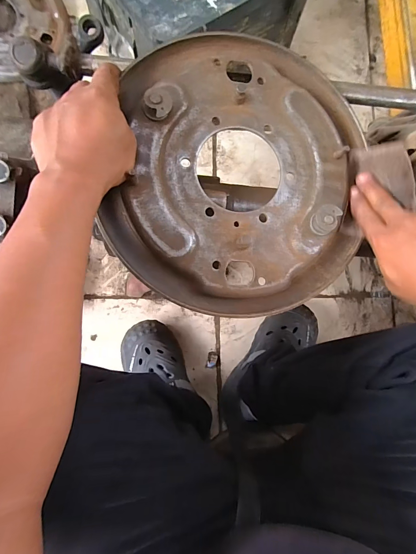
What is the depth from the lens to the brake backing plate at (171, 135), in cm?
32.0
